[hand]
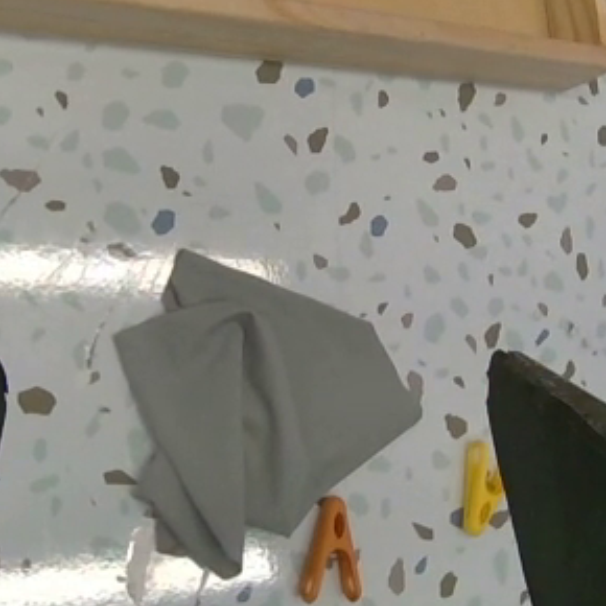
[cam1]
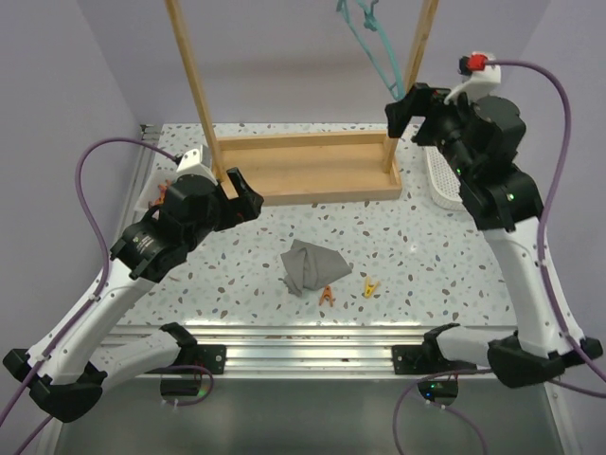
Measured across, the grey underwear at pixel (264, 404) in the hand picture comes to 0.150 m.
